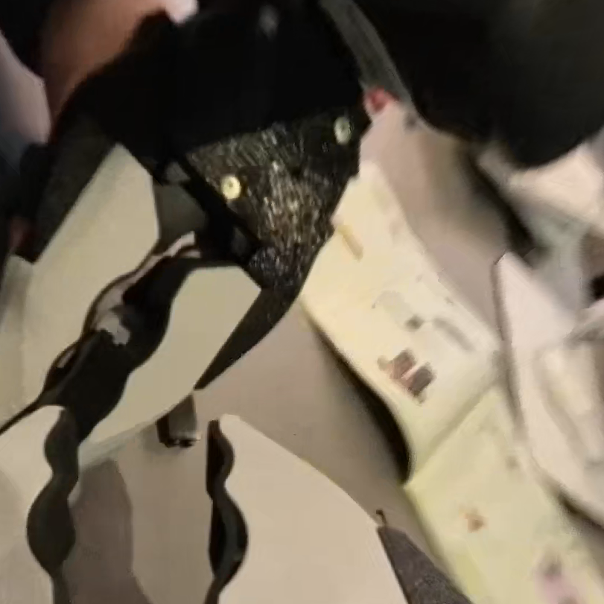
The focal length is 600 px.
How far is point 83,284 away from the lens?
6.78 inches

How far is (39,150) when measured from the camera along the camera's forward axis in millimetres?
184

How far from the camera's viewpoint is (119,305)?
23.1cm

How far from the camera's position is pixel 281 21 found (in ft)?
0.633

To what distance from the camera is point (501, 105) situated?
5.49 inches

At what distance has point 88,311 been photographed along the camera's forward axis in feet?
0.573
